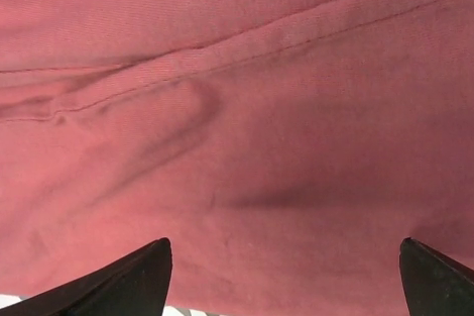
| gripper advance to level with the pink t-shirt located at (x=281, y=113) | 4 cm |
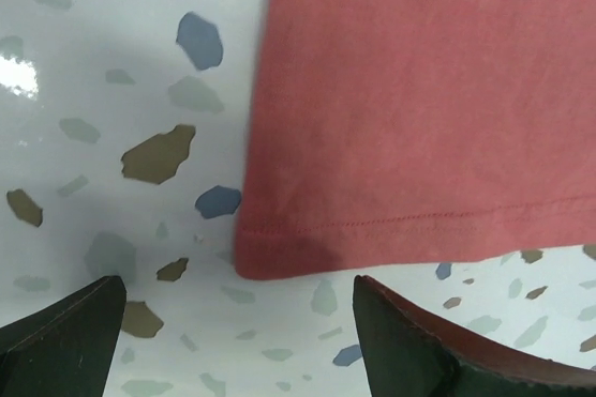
| gripper advance to level with the salmon-pink t-shirt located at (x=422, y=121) | 4 cm |
